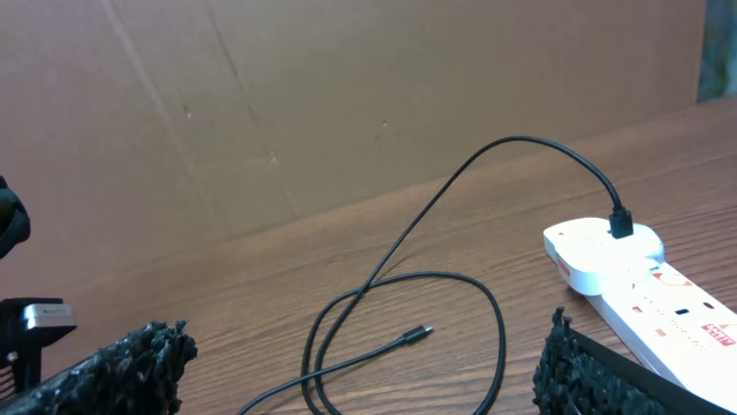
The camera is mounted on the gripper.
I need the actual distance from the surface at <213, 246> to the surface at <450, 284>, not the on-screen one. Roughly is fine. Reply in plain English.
From the surface at <213, 246> to the surface at <450, 284> it is 460 mm.
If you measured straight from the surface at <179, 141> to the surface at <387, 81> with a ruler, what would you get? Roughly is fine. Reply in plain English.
The segment joining the surface at <179, 141> and the surface at <387, 81> has a length of 353 mm.
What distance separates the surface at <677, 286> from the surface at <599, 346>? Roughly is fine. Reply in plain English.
The direct distance between the surface at <677, 286> and the surface at <599, 346> works out to 263 mm.
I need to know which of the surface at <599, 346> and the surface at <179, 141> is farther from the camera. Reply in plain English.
Of the pair the surface at <599, 346> and the surface at <179, 141>, the one farther out is the surface at <179, 141>.
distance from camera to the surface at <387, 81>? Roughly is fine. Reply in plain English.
Looking through the camera, the surface at <387, 81> is about 572 mm away.
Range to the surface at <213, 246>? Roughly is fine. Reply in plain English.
The distance between the lens and the surface at <213, 246> is 671 mm.
